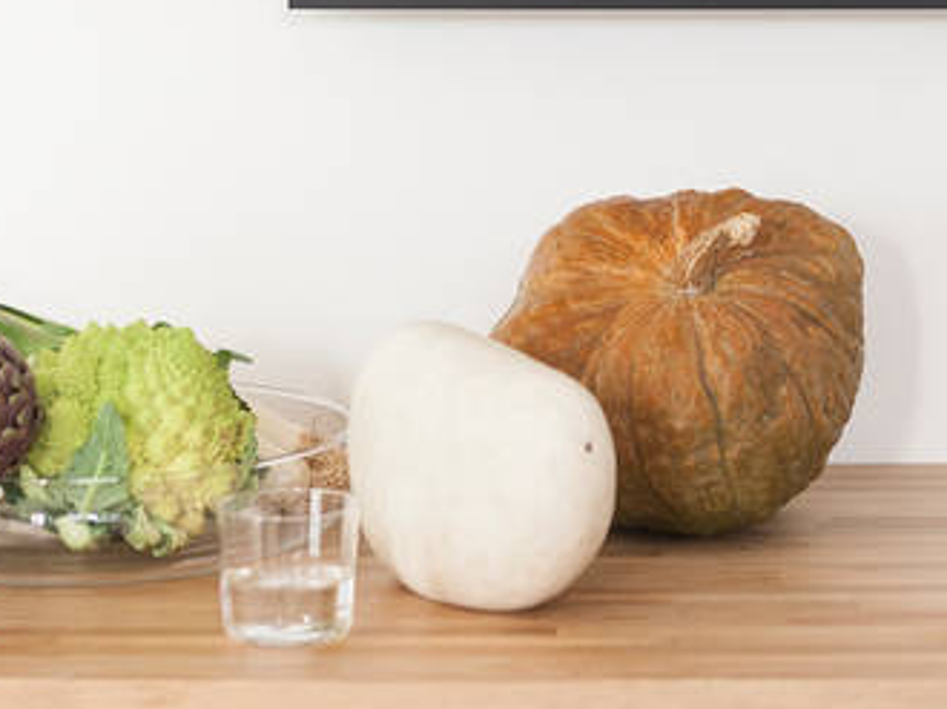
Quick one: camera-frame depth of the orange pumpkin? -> 2.09 metres
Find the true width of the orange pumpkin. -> 0.23 metres
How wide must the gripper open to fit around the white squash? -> 0.16 metres
